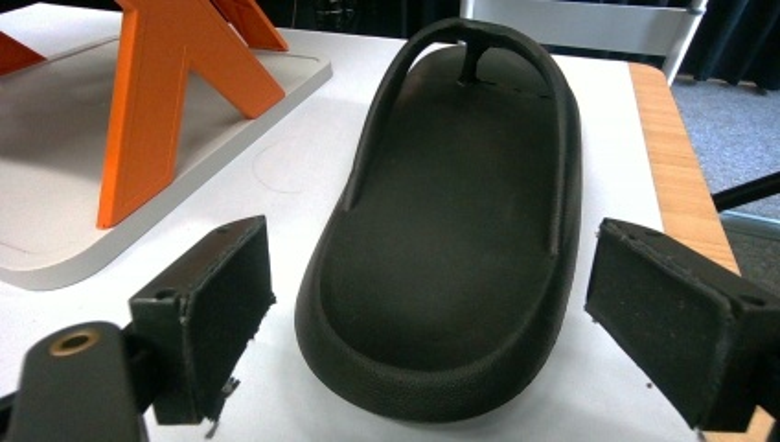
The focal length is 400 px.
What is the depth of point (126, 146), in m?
0.170
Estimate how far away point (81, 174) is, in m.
0.210
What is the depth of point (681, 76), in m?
1.764
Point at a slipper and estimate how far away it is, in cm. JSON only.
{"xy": [435, 295], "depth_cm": 13.5}
